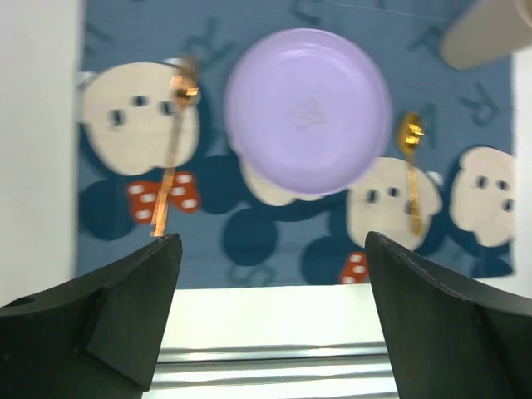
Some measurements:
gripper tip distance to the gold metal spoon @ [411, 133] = 36 centimetres
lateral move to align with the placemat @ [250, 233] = Left by 3 centimetres
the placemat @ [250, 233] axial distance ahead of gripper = 14 centimetres
